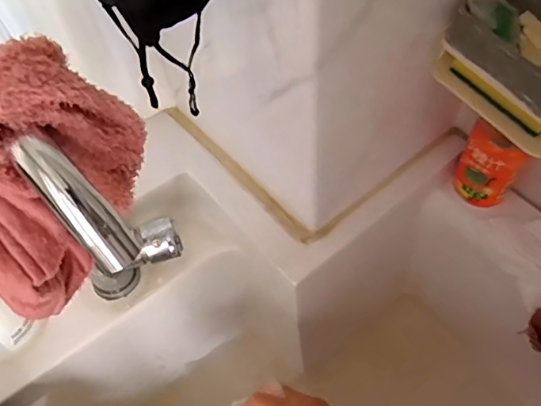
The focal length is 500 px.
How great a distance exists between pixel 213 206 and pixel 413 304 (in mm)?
299

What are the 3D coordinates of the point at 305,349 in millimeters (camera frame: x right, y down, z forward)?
(47, 183, 617)

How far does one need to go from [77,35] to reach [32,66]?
28.5 centimetres

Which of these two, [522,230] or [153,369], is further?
[153,369]

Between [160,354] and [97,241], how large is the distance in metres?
0.337

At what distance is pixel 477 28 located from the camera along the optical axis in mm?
364

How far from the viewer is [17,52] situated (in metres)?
0.256

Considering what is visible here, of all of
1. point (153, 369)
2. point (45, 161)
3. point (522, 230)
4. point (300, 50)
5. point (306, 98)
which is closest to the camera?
point (45, 161)

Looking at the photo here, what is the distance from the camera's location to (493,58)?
1.181 ft

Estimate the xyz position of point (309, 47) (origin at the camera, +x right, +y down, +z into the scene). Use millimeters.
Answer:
(28, -103, 327)

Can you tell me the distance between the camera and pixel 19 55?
25.6cm

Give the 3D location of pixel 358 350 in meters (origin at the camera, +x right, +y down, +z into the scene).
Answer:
(0.118, 0.193, 0.637)

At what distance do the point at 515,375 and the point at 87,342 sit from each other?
49.9 cm

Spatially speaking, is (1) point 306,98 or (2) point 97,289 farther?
(2) point 97,289

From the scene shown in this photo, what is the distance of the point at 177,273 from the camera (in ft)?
1.780

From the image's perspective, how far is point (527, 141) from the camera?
0.392 meters

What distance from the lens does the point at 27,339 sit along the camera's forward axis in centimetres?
49.5

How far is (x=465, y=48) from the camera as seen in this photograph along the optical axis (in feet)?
1.248

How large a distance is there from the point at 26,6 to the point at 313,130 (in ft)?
1.032

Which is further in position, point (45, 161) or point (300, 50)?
point (300, 50)

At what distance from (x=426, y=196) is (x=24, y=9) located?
451 millimetres

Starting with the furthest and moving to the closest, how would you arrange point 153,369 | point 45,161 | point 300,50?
1. point 153,369
2. point 300,50
3. point 45,161

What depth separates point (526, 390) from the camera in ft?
1.916
